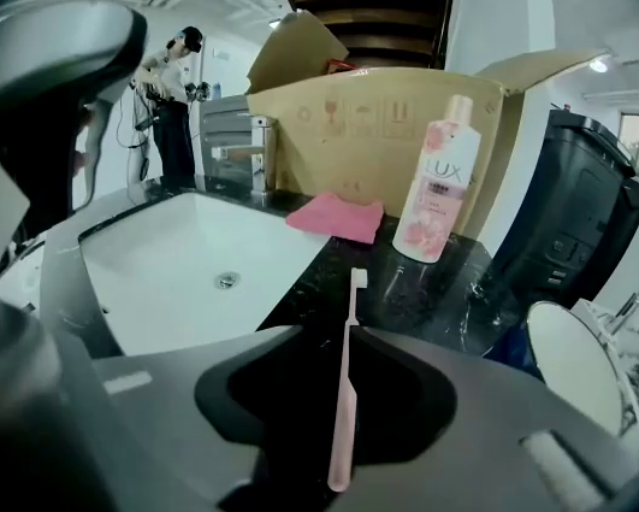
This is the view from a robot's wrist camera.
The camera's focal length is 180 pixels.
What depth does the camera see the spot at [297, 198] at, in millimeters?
The range from the camera to the spot at [297, 198] is 399 millimeters.

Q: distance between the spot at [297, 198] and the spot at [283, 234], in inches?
A string stretched from the spot at [297, 198] to the spot at [283, 234] would measure 5.0 inches.

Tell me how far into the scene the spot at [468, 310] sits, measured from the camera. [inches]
The spot at [468, 310] is at a depth of 6.5 inches.

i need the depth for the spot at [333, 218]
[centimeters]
The spot at [333, 218] sits 30.1 centimeters from the camera.

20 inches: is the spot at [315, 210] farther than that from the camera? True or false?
false

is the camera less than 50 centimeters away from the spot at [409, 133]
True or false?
true

